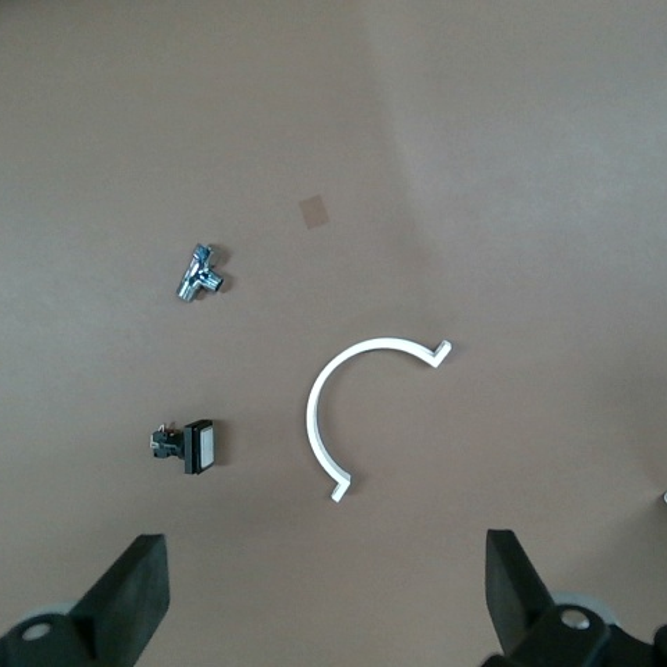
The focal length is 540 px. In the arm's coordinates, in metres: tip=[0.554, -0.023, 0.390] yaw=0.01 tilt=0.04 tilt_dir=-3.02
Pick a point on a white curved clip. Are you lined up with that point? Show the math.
White curved clip: at (431, 357)
Where the gripper would land: (369, 364)
Offset right in the image: about 0.062 m
Offset up in the image: about 0.008 m
Image right, in the arm's axes = (cos(yaw), sin(yaw)) = (cos(0.01), sin(0.01)) = (1.000, 0.010)
Image up, in the arm's axes = (-sin(yaw), cos(yaw)) = (-0.010, 1.000)
Move = offset right * image right + offset up * image up = 0.062 * (1.000, 0.010) + 0.008 * (-0.010, 1.000) = (0.062, 0.009) m
Target = tip + move = (0.554, -0.023) + (0.062, 0.009) = (0.616, -0.014) m
Length of the move = sqrt(0.062^2 + 0.009^2) = 0.063 m
Lined up (within 0.02 m)? 0.063 >= 0.02, so no
